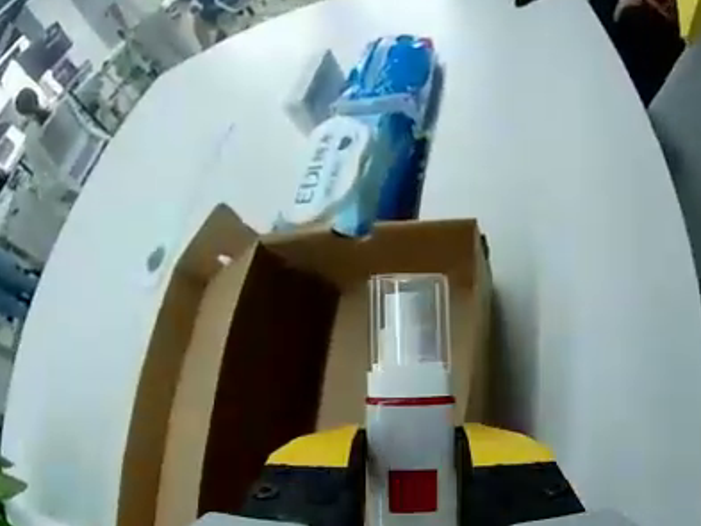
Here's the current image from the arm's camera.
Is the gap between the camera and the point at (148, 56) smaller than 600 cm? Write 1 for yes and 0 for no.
1

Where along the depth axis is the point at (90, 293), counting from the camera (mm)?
537 mm

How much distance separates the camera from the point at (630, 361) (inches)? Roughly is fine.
8 in

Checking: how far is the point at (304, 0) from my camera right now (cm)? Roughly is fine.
294 cm

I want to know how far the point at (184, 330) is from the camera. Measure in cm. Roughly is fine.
36 cm

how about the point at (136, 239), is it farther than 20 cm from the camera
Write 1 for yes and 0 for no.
1

